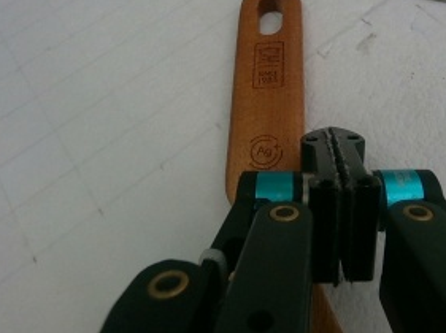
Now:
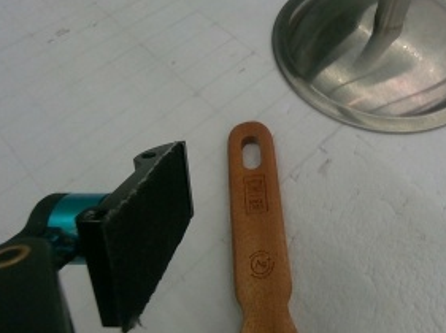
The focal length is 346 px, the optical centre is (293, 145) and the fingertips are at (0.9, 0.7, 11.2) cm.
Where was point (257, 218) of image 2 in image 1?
[268, 93]
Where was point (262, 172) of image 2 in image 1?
[282, 38]
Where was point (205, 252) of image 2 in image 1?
[194, 138]
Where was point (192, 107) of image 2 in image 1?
out of view
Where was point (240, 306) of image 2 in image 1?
[229, 204]
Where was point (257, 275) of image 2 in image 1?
[258, 165]
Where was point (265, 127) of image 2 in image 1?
out of view
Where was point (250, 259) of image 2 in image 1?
[250, 145]
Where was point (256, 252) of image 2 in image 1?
[260, 137]
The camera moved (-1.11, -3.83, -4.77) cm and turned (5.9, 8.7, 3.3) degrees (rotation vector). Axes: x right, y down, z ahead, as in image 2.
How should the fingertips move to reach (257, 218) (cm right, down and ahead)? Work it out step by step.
In image 1: (268, 93)
Lens distortion: small
Without the rotation = (268, 93) rotated by (-5.9, -8.7, -3.3) degrees = (213, 131)
Disparity in y = 131 - 218 = -87 px
Pixels from centre = 131 - 145 = -14 px
Depth = (focal length * move down - pixels from centre * move ahead) / disparity = (346 * (-3.83) - (-14) * (-4.77)) / (-87) = (-1325.18 - 66.78) / (-87) = -1391.96 / (-87) = 16.0 cm
Right of the camera = (x - centre x) * depth / focal length = (257 - 293) * 16.0 / 346 = -1.7 cm
Down from the camera = (y - centre y) * depth / focal length = (218 - 145) * 16.0 / 346 = 3.4 cm
From the fingertips = (right, down, depth) - fingertips = (-1.7, 3.4, 16.0) - (0.9, 0.7, 11.2) = (-2.6, 2.7, 4.8) cm
Between the fingers? no
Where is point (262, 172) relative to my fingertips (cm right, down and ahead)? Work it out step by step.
In image 1: (282, 38)
Lens distortion: small
Without the rotation = (282, 38) rotated by (-5.9, -8.7, -3.3) degrees = (225, 77)
Disparity in y = 77 - 172 = -95 px
Pixels from centre = 77 - 145 = -68 px
Depth = (focal length * move down - pixels from centre * move ahead) / disparity = (346 * (-3.83) - (-68) * (-4.77)) / (-95) = (-1325.18 - 324.36) / (-95) = -1649.54 / (-95) = 17.4 cm
Right of the camera = (x - centre x) * depth / focal length = (262 - 293) * 17.4 / 346 = -1.6 cm
Down from the camera = (y - centre y) * depth / focal length = (172 - 145) * 17.4 / 346 = 1.4 cm
From the fingertips = (right, down, depth) - fingertips = (-1.6, 1.4, 17.4) - (0.9, 0.7, 11.2) = (-2.5, 0.7, 6.2) cm
Between the fingers? no
